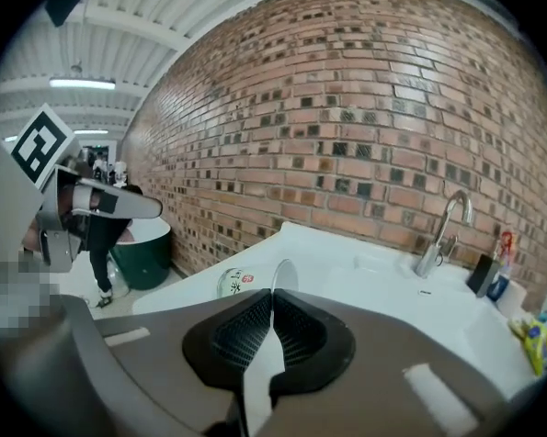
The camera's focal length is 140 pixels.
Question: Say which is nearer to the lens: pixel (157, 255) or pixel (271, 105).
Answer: Going with pixel (271, 105).

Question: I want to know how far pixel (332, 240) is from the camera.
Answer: I'd say 44.3 cm.

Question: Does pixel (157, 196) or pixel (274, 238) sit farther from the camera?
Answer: Pixel (157, 196) is deeper.

